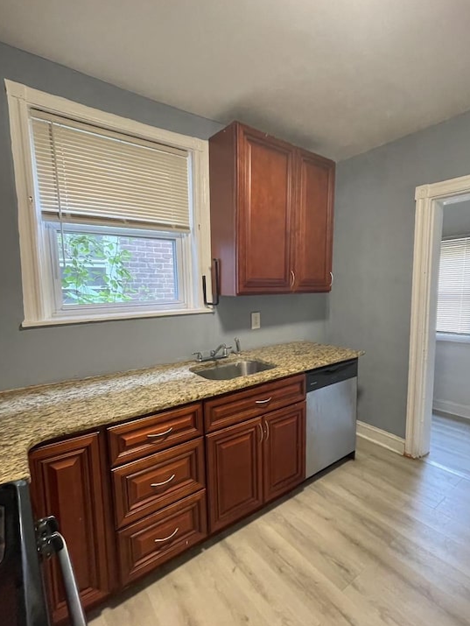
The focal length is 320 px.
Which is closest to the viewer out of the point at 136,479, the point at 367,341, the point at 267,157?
the point at 136,479

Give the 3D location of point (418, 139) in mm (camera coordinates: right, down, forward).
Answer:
(1397, -1308, 2395)

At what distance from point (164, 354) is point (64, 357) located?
0.60m

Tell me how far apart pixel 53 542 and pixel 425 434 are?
2.70 metres

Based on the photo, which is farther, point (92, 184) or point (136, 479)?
point (92, 184)

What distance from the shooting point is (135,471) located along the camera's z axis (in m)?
1.45

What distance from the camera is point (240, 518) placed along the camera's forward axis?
6.10 ft

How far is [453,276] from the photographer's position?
341 centimetres

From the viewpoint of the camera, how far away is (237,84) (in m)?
1.92

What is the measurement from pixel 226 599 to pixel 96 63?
109 inches

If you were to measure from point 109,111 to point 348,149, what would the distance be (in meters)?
1.92

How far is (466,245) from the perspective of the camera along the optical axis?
3292 mm

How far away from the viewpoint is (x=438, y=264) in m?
2.42

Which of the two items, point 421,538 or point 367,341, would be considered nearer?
point 421,538

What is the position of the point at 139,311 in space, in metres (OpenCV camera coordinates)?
(-0.62, -0.01, 2.12)

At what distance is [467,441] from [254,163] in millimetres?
3009

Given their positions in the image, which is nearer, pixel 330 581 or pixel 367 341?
pixel 330 581

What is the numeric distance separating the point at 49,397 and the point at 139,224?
1148 mm

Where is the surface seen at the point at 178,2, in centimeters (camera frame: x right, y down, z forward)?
(-24, -130, 139)

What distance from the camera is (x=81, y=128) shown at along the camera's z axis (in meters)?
1.87

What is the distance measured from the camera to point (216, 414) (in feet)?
5.55

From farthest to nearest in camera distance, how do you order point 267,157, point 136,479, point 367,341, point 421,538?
point 367,341
point 267,157
point 421,538
point 136,479

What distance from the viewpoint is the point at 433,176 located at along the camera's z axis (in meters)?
2.33
